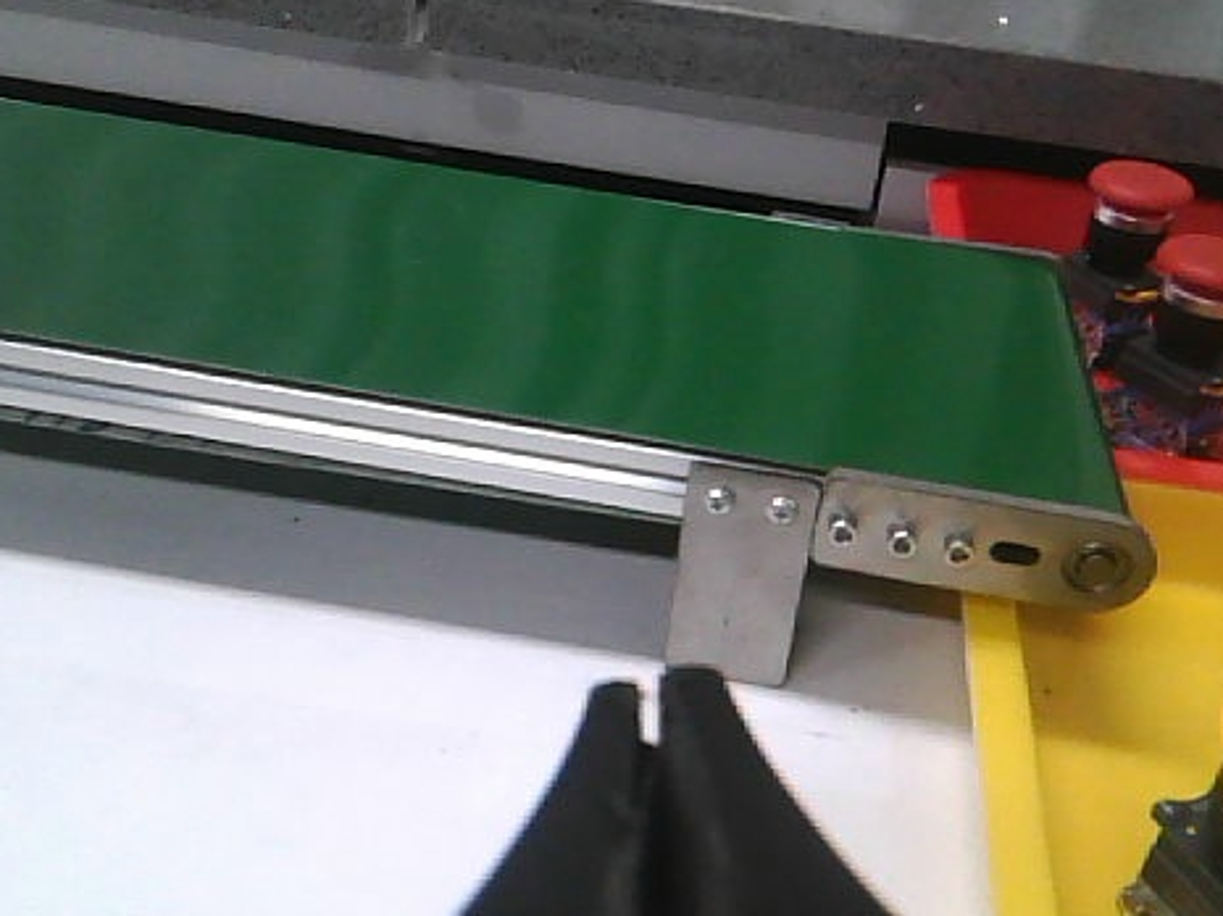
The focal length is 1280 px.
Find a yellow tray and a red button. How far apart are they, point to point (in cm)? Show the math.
Yellow tray: pixel (1092, 704), depth: about 35.3 cm
Red button: pixel (1140, 188), depth: about 48.3 cm
Difference across the image: about 17.5 cm
Depth difference = 48.3 - 35.3 = 13.0 cm
Distance = sqrt(difference across the image^2 + depth difference^2) = sqrt(17.5^2 + 13.0^2) = 21.8 cm
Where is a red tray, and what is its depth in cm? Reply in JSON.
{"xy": [1016, 209], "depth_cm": 60.3}
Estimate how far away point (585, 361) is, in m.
0.352
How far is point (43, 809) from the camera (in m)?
0.299
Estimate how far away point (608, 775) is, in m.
0.094
